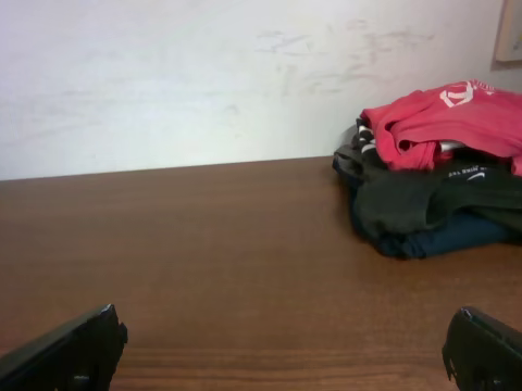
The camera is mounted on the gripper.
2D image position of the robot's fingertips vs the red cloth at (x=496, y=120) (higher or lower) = Lower.
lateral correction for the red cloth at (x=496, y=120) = Right.
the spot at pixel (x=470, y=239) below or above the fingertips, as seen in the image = Above.
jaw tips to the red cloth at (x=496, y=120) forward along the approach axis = 30 cm.
